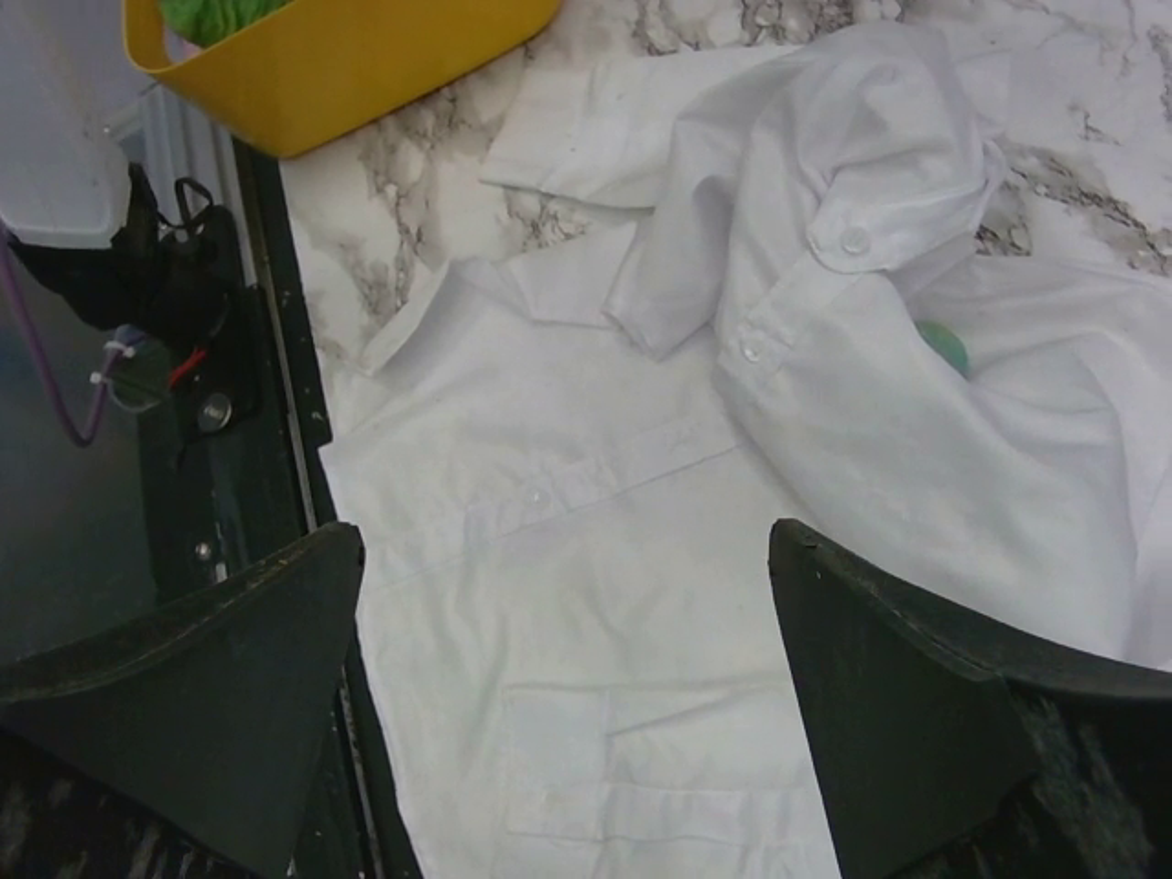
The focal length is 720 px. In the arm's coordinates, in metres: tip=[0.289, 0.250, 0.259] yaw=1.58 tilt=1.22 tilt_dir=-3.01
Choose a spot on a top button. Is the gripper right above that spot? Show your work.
Top button: pixel (856, 242)
Going straight down, the gripper lands at: (723, 628)
Offset right in the image ≈ 0.079 m
Offset up in the image ≈ 0.150 m
Image right, in the arm's axes = (cos(yaw), sin(yaw)) = (cos(1.58), sin(1.58)) = (-0.009, 1.000)
Image up, in the arm's axes = (-sin(yaw), cos(yaw)) = (-1.000, -0.009)
Move = offset right · image right + offset up · image up = 0.079 · (-0.009, 1.000) + 0.150 · (-1.000, -0.009) = (-0.151, 0.078) m
New position = tip + move = (0.289, 0.250) + (-0.151, 0.078) = (0.138, 0.328) m
Length of the move = √((-0.151)² + 0.078²) = 0.170 m
Lined up (within 0.02 m)? 0.170 ≥ 0.02, so no
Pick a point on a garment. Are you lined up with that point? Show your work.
Garment: pixel (619, 398)
Going straight down, the gripper lands at: (723, 628)
Offset right in the image ≈ -0.051 m
Offset up in the image ≈ 0.131 m
Image right, in the arm's axes = (cos(yaw), sin(yaw)) = (cos(1.58), sin(1.58)) = (-0.009, 1.000)
Image up, in the arm's axes = (-sin(yaw), cos(yaw)) = (-1.000, -0.009)
Move = offset right · image right + offset up · image up = -0.051 · (-0.009, 1.000) + 0.131 · (-1.000, -0.009) = (-0.131, -0.052) m
New position = tip + move = (0.289, 0.250) + (-0.131, -0.052) = (0.158, 0.198) m
Length of the move = √((-0.131)² + (-0.052)²) = 0.141 m
Lined up (within 0.02 m)? 0.141 ≥ 0.02, so no
